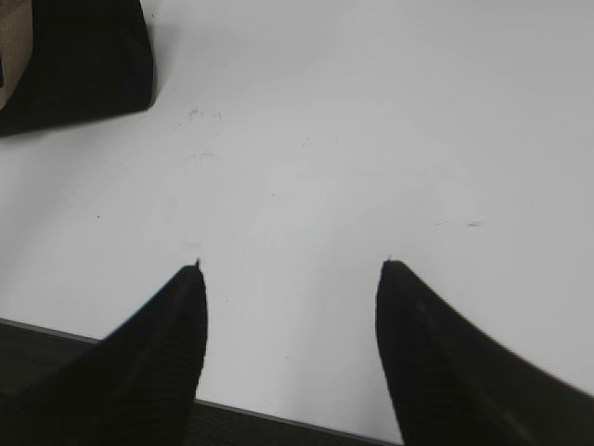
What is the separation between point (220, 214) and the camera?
409mm

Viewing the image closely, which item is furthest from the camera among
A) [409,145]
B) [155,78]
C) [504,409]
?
[155,78]

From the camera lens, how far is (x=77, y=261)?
1.258 feet

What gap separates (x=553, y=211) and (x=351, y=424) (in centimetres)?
25.8

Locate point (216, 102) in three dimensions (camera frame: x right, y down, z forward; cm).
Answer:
(-8.9, -11.1, 49.0)

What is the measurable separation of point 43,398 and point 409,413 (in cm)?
7.0

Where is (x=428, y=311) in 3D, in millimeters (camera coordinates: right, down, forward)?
(26, 21, 93)

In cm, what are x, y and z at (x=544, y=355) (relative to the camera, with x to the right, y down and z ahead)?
(18.0, 11.0, 33.8)

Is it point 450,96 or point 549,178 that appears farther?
point 450,96

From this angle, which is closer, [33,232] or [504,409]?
[504,409]

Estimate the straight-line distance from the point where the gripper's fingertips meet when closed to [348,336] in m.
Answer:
0.239

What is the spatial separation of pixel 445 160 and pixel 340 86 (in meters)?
0.143

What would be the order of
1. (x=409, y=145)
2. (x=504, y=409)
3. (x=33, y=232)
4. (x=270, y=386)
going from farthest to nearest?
(x=409, y=145)
(x=33, y=232)
(x=270, y=386)
(x=504, y=409)

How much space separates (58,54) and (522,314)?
1.487 ft

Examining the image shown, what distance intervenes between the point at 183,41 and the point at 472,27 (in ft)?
1.155

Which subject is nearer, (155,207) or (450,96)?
(155,207)

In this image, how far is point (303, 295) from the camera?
36.5cm

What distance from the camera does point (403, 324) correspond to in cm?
9.9

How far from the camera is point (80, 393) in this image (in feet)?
0.217

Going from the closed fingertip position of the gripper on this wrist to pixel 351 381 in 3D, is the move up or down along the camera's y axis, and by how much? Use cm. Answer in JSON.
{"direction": "down", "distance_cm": 10.0}

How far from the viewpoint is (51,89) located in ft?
1.417

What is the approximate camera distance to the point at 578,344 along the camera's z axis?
0.342 m

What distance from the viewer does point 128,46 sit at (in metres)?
0.441

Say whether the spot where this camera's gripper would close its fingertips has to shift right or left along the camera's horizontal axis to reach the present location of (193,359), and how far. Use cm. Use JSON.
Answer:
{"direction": "left", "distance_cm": 2.3}

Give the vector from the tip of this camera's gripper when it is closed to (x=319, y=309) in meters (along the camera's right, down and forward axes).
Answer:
(0.017, 0.056, 0.236)

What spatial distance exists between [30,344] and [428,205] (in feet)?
1.125

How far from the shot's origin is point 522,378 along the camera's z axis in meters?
0.071
